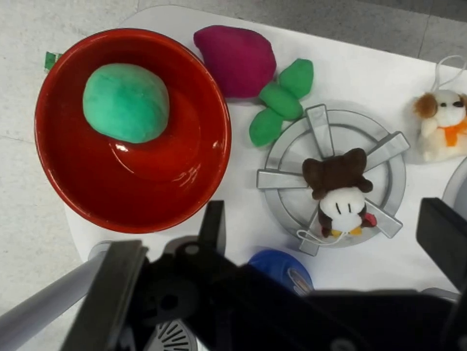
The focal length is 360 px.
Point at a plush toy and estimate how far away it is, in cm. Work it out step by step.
Position in the image: (341, 195)
Edge pixels: (333, 157), (349, 233)
Span in the image = √((349 - 333)² + (233 - 157)²) = 78 px
True span ≈ 7.0 cm
Distance = focal length · true span / span in the image = 360 · 7.0 / 78 = 32.3 cm
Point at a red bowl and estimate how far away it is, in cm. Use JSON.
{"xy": [181, 195], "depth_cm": 35.2}
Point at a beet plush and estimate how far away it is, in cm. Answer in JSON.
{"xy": [240, 60], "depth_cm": 32.8}
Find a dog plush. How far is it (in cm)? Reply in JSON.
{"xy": [449, 128], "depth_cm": 31.4}
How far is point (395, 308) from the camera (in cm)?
9.3
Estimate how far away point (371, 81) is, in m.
0.347
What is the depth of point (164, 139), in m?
0.366
